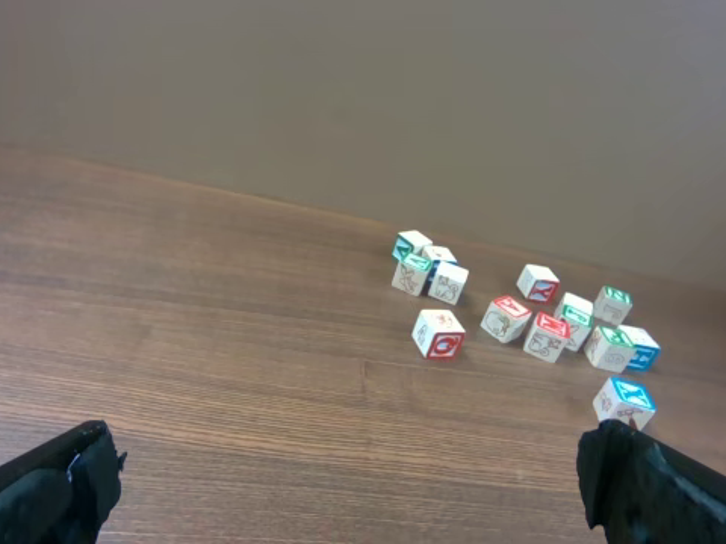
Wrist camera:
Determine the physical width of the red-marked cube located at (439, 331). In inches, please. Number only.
1.8
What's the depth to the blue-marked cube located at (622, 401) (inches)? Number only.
15.0
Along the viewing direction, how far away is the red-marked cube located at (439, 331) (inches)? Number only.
16.0
